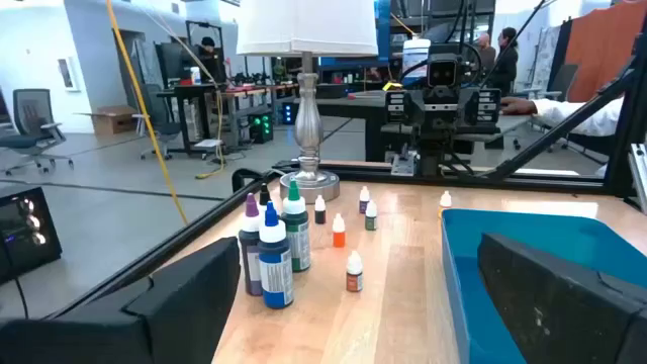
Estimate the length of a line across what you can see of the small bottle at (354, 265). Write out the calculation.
Real span ≈ 4.7 cm
Edge pixels: (354, 251), (354, 291)
Apparent span = 291 - 251 = 40 px
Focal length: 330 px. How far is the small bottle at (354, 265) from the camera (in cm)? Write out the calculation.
Distance = focal length * real span / apparent span = 330 * 4.7 / 40 = 38.8 cm
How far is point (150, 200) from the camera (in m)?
2.773
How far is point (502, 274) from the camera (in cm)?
9.2
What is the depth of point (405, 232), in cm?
51.6
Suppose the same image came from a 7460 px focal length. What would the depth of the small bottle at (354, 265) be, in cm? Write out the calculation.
Distance = focal length * real span / apparent span = 7460 * 4.7 / 40 = 876.5 cm
